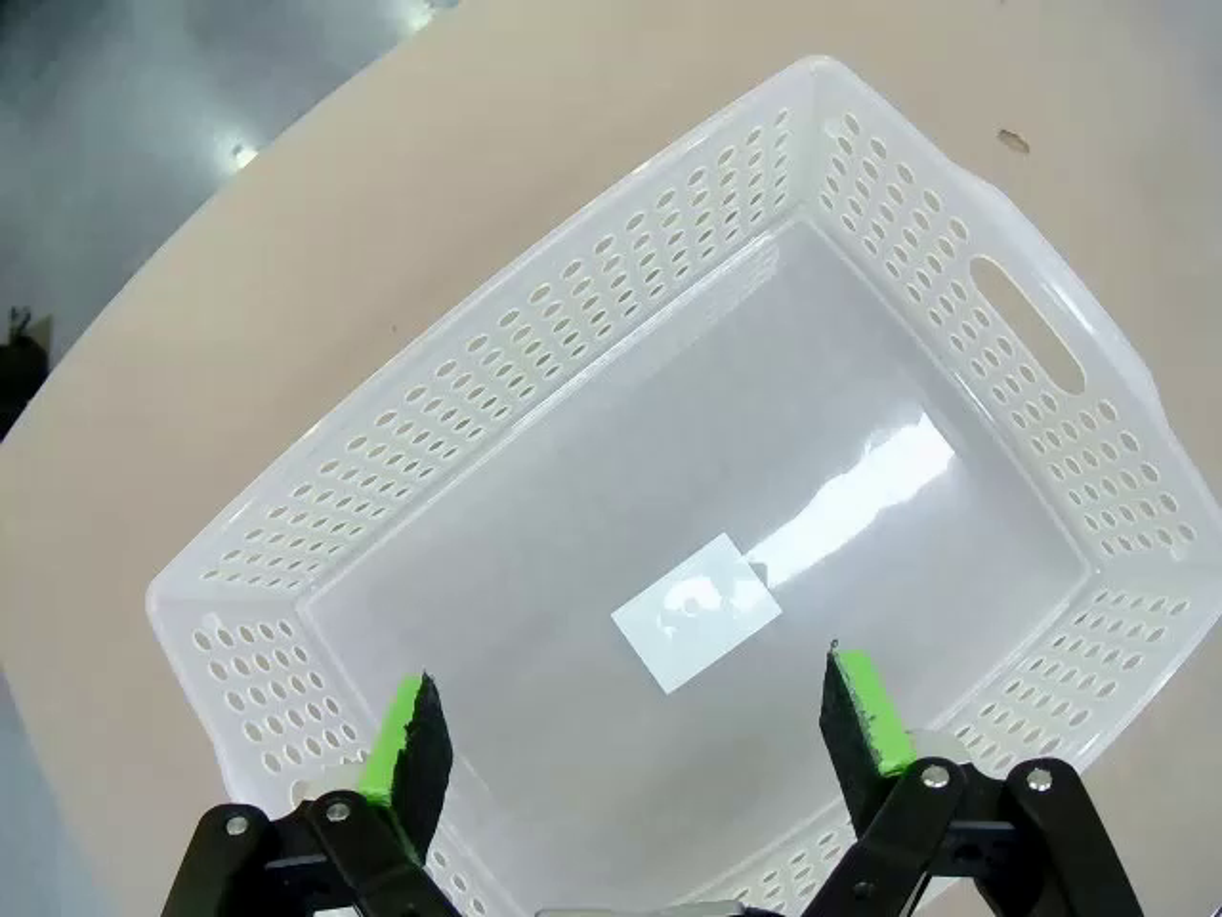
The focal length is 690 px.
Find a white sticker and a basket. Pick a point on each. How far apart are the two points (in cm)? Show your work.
White sticker: pixel (711, 602), depth ≈ 23.9 cm
Basket: pixel (739, 425), depth ≈ 24.6 cm
Offset in the image plane ≈ 6.4 cm
Depth offset = 24.6 - 23.9 = 0.7 cm
Total distance = √(offset in the image plane² + depth offset²) = √(6.4² + 0.7²) = 6.4 cm
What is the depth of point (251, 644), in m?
0.224
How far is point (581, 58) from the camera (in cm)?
27.5
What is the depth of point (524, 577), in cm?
25.0
